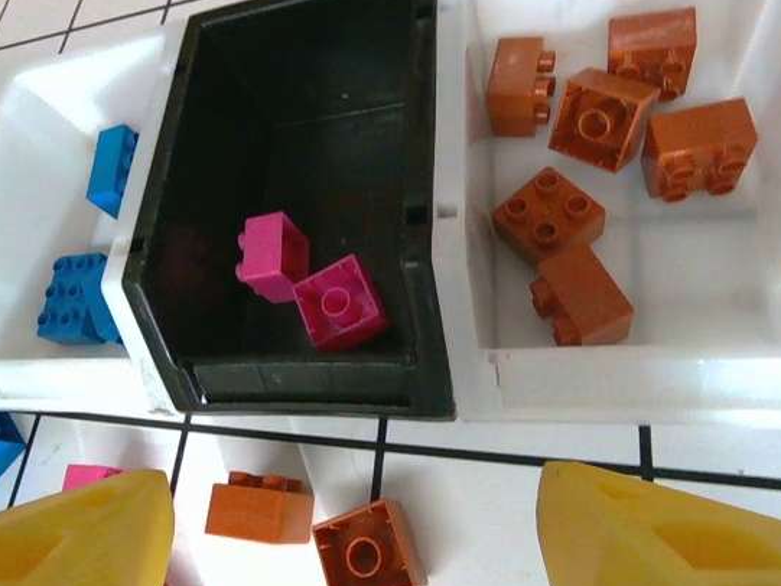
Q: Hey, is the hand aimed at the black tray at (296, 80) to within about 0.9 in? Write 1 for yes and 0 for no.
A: 0
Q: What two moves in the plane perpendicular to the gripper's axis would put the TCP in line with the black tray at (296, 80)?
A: 2.4 cm left, 3.8 cm up
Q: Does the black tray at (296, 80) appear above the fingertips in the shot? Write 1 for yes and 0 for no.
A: 1
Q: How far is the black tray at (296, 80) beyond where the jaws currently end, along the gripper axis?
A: 23.8 cm
